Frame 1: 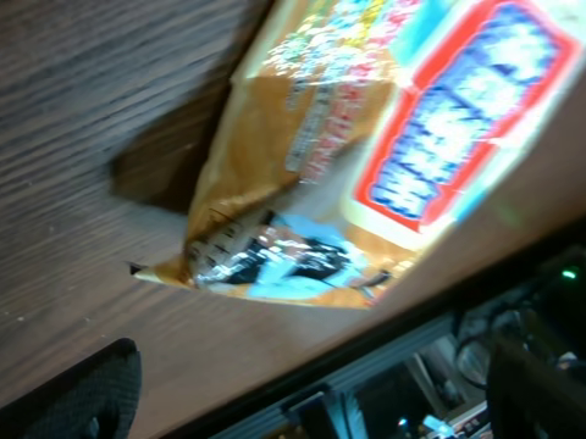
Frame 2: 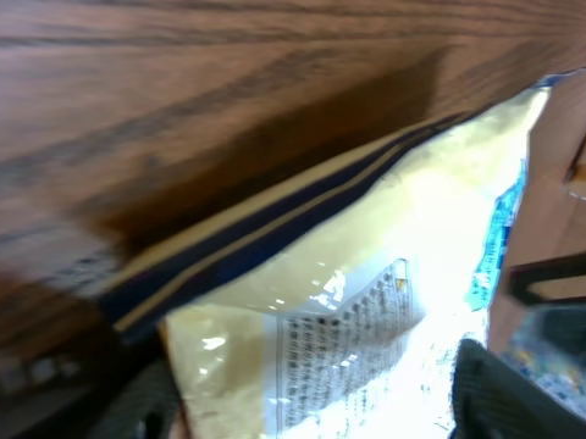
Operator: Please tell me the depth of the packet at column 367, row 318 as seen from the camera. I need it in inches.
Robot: 4 in
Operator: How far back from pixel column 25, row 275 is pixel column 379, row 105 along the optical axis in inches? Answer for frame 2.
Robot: 2 in
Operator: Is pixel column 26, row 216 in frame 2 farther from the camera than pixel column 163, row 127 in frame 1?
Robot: no
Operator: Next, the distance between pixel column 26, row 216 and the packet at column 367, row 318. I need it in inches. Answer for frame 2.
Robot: 3 in
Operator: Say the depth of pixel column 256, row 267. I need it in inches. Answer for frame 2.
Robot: 3 in
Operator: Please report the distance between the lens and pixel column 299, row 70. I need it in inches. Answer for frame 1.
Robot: 5 in
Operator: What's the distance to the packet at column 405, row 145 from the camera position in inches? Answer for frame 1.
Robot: 5 in
